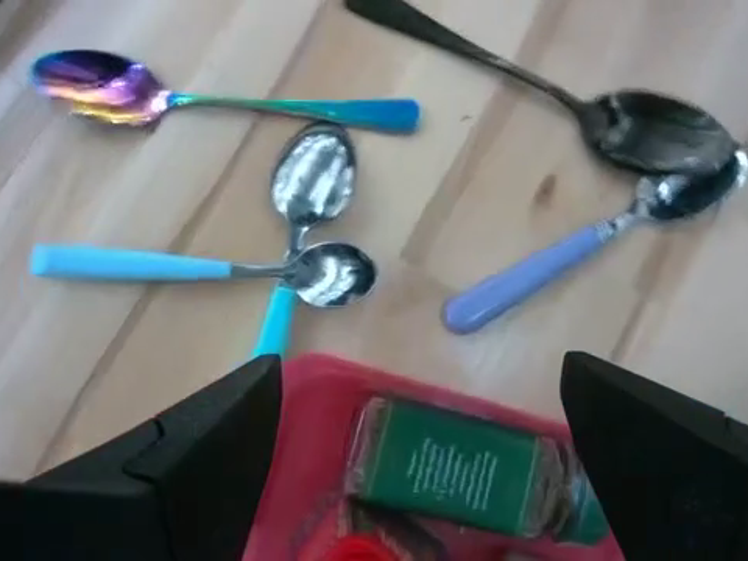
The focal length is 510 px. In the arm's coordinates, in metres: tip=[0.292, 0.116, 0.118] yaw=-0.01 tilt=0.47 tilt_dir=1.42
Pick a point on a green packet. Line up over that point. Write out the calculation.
Green packet: pixel (454, 469)
Spot straight below the gripper: (380, 356)
Error right in the image ≈ 0.025 m
Error up in the image ≈ -0.043 m
Image right, in the arm's axes = (cos(yaw), sin(yaw)) = (cos(-0.01), sin(-0.01)) = (1.000, -0.010)
Image up, in the arm's axes = (-sin(yaw), cos(yaw)) = (0.010, 1.000)
Move = error right × image right + error up × image up = 0.025 × (1.000, -0.010) + (-0.043) × (0.010, 1.000) = (0.025, -0.043) m
Goal = tip + move = (0.292, 0.116) + (0.025, -0.043) = (0.317, 0.073) m
Distance to move = √(0.025² + (-0.043)²) = 0.050 m
Lined up to begin with (within 0.02 m)? 0.050 ≥ 0.02, so no
